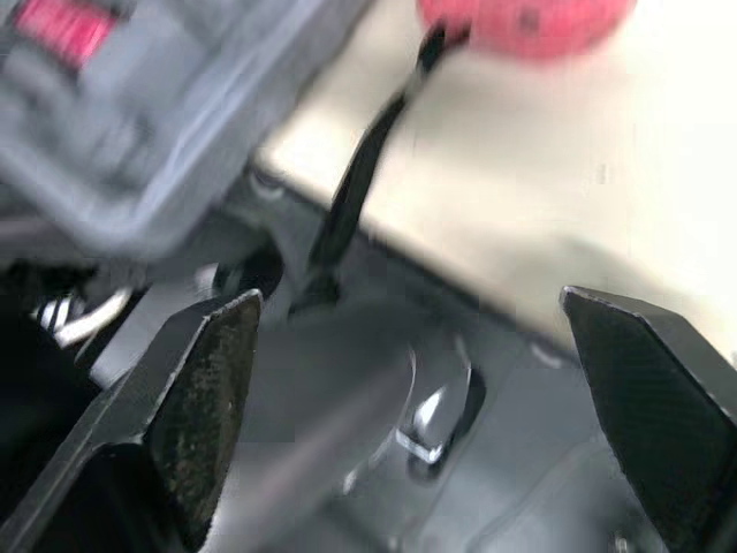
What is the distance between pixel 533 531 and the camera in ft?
2.083

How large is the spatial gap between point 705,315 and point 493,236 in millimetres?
48

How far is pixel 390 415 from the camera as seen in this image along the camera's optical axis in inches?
9.45

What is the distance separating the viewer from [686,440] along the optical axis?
6.3 cm

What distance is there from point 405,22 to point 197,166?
0.076 m

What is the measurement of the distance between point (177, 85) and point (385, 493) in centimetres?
71.3

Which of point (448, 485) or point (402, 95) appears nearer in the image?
point (402, 95)

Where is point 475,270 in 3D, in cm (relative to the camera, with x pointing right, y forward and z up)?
(2.6, 11.3, 0.2)

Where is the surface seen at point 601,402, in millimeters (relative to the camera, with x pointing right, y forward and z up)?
(45, 87, -24)

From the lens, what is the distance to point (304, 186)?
0.423 feet

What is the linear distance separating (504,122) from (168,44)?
10.9 cm

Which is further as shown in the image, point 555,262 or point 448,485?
point 448,485

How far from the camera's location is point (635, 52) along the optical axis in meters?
0.118

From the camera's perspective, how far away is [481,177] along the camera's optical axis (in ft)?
0.385

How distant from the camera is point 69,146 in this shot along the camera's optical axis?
0.141 metres

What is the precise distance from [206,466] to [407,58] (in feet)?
0.389

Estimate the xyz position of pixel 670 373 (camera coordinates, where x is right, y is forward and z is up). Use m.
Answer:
(0.044, 0.065, -0.014)

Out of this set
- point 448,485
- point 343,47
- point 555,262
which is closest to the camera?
point 555,262

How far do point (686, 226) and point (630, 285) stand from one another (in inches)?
0.78

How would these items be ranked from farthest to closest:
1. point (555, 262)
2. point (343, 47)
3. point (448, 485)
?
1. point (448, 485)
2. point (343, 47)
3. point (555, 262)

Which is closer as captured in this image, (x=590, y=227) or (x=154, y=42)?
(x=590, y=227)

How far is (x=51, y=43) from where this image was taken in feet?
0.485

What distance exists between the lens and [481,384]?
695 mm
